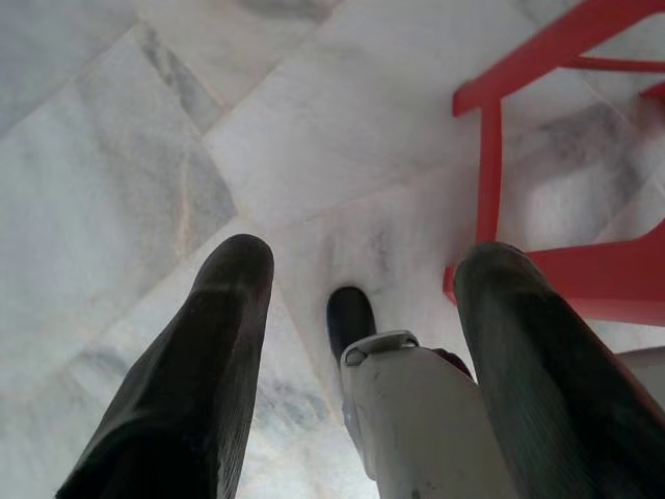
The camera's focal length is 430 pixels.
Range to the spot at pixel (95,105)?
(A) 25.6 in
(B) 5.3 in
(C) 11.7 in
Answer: (A)
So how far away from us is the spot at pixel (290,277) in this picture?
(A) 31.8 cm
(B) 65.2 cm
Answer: (B)
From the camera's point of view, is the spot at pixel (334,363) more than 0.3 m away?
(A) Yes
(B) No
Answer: (A)
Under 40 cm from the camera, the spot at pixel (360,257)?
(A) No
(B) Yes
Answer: (A)
